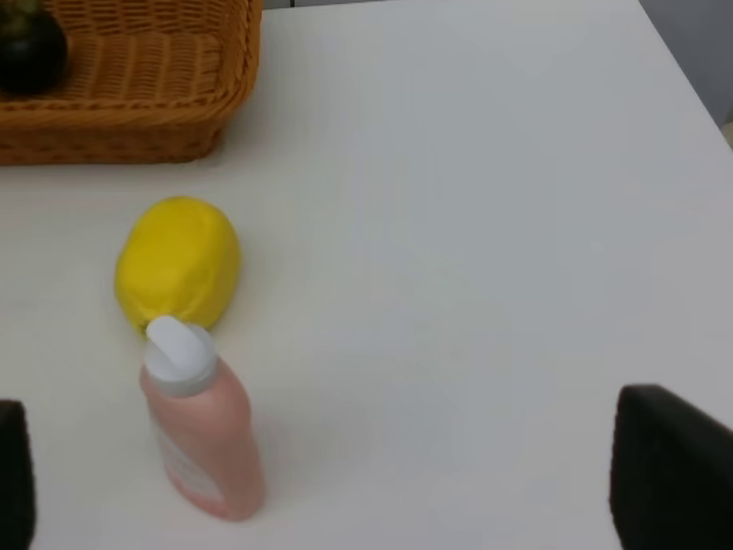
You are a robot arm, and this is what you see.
Is the lemon in the direction the gripper goes when it moves left in the camera image?
Yes.
Which way should the camera pan to bring the lemon to the middle of the frame: left or right?
Left.
